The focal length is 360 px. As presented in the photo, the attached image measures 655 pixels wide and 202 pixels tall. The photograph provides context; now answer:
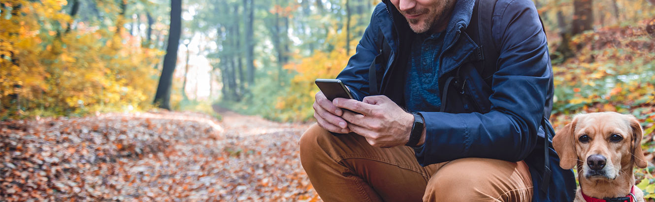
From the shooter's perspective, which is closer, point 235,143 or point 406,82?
point 406,82

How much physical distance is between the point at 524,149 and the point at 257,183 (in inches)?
154

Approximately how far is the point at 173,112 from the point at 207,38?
77.5 feet

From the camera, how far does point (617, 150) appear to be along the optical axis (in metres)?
1.65

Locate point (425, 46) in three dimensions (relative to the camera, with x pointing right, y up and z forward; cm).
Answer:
(53, 29, 195)

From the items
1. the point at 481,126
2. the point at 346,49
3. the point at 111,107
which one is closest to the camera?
the point at 481,126

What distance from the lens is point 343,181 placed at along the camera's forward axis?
6.38 feet

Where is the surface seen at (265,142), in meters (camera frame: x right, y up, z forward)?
(-1.31, -0.87, 7.60)

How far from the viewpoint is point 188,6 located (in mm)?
28812

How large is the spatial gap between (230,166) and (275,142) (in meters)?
1.67

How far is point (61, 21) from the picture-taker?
7430mm

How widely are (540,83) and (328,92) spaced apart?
883 mm

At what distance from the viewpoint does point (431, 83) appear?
192 centimetres

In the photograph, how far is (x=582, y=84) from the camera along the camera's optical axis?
5.72 m

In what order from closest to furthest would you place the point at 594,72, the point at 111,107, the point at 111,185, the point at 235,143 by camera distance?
1. the point at 111,185
2. the point at 594,72
3. the point at 235,143
4. the point at 111,107

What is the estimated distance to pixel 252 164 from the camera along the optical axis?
5.80 meters

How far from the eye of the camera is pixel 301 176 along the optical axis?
4.79 m

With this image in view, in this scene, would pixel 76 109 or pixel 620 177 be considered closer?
pixel 620 177

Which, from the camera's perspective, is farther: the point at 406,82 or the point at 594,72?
the point at 594,72

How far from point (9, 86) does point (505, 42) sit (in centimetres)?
773

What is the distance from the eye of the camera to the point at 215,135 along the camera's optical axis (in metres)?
9.05

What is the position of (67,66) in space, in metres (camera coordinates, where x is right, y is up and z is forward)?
(-6.27, 0.84, 8.73)

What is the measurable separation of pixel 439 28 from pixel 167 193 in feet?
13.5
